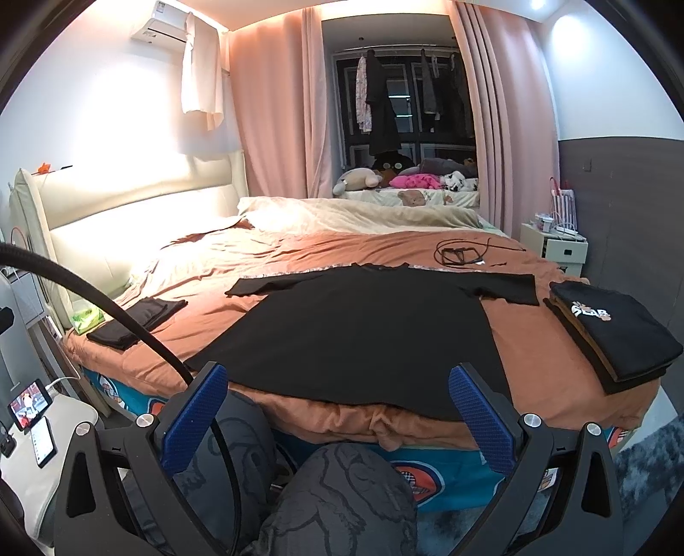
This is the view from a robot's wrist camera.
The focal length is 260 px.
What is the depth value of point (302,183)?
Roughly 1895 millimetres.
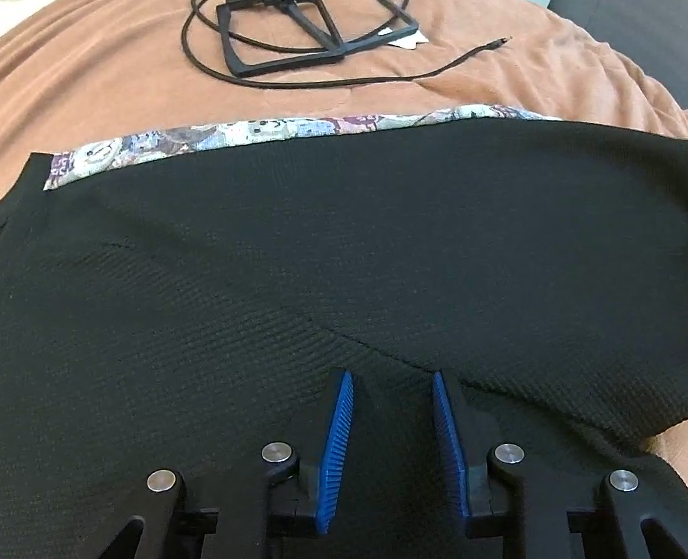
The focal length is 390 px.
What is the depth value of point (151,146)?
Roughly 175 millimetres.
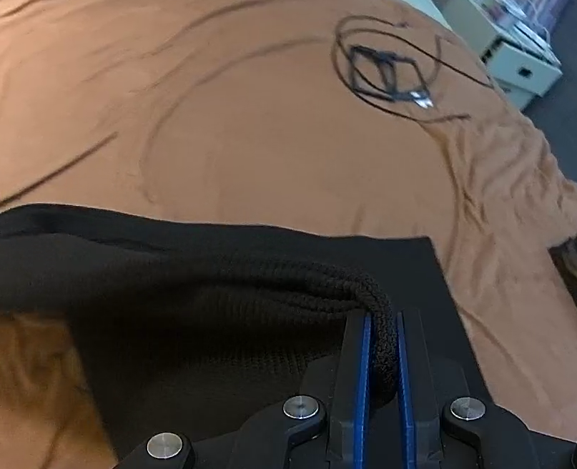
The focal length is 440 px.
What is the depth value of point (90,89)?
Roughly 470 millimetres.
